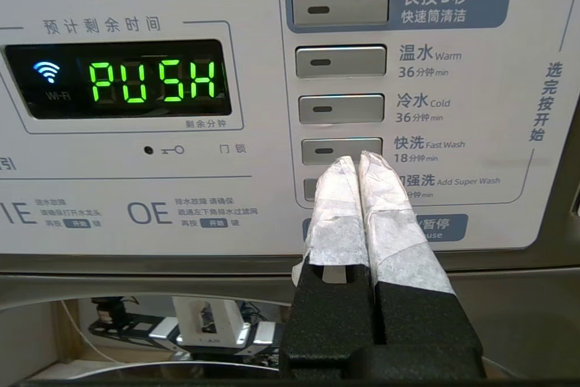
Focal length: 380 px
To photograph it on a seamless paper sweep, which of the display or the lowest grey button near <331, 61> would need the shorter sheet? the lowest grey button
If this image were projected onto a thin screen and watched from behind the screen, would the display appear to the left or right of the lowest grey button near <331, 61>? right
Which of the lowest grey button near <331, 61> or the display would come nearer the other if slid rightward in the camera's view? the display
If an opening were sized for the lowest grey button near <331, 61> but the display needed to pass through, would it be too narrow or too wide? too narrow
